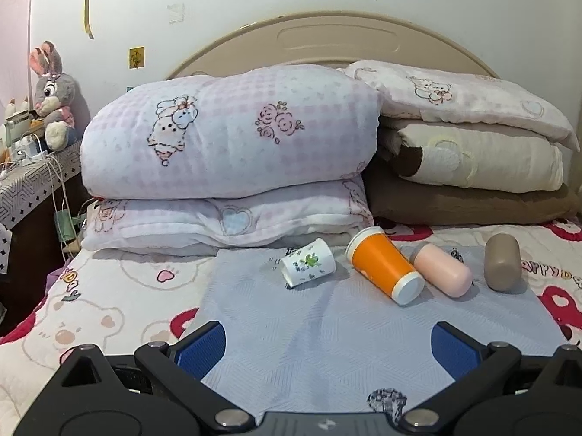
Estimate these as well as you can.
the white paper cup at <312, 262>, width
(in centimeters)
5.9 cm
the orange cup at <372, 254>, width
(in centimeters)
7.0 cm
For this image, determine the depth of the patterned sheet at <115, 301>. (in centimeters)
51.9 cm
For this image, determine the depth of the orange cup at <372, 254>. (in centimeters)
54.1 cm
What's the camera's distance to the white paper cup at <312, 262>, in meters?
0.539 m
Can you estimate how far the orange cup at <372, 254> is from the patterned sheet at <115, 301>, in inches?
19.2 in
